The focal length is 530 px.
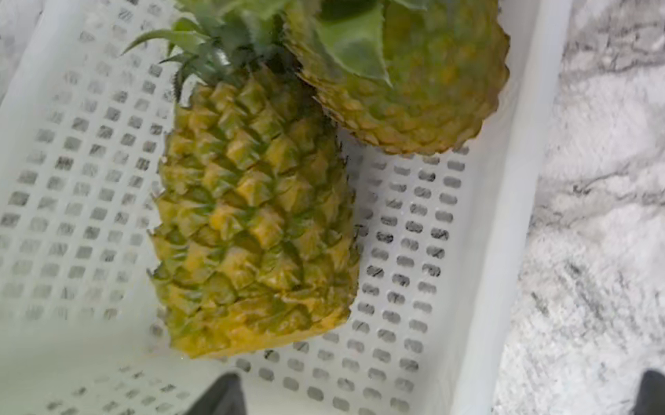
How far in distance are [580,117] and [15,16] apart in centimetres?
44.6

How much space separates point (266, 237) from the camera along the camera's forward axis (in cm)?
24.4

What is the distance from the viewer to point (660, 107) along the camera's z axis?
26.4 cm

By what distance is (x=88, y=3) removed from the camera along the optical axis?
30.6 centimetres

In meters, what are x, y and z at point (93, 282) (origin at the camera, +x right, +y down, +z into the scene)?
(-0.130, 0.035, 0.345)

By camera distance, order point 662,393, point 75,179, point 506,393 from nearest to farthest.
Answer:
point 662,393
point 506,393
point 75,179

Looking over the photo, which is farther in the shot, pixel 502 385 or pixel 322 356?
pixel 322 356

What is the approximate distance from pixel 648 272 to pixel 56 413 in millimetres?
293

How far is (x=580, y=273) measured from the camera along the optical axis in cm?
27.3

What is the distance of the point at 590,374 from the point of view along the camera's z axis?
0.875 feet

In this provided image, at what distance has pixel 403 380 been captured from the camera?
0.309 m

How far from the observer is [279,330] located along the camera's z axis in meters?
0.251

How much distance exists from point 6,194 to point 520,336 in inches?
10.57

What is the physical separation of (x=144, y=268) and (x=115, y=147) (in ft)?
0.244

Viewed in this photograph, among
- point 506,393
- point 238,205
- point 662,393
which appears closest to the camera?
point 662,393

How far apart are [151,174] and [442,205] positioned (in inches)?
7.06

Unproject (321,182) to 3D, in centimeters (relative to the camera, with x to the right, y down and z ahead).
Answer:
(-0.4, -1.3, 26.4)

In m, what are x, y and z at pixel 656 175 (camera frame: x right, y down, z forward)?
(0.177, -0.015, 0.262)

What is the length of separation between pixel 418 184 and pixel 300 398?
0.130m

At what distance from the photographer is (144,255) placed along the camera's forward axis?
1.192ft

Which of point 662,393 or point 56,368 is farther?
point 56,368

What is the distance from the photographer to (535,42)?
0.646ft

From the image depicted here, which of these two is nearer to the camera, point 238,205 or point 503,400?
point 238,205
